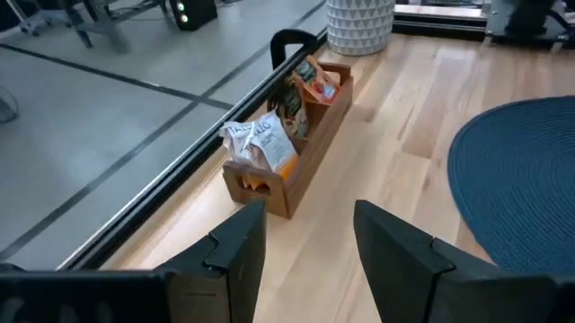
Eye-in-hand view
Along the gripper's pointing direction, how far is the fingertip plane from the tea at column 260, row 143?
1. 8.1 inches
2. 2.4 inches
3. 4.4 inches
-> 1
What's the horizontal offset of the tea at column 260, row 143 from the tool tip in this view?
1. 1.6 inches to the right
2. 1.6 inches to the left
-> 2
How far off is the wooden organizer at column 301, row 170 from whoever took this picture?
1. 12.8 inches
2. 2.1 inches
3. 7.0 inches
4. 3.8 inches
-> 1
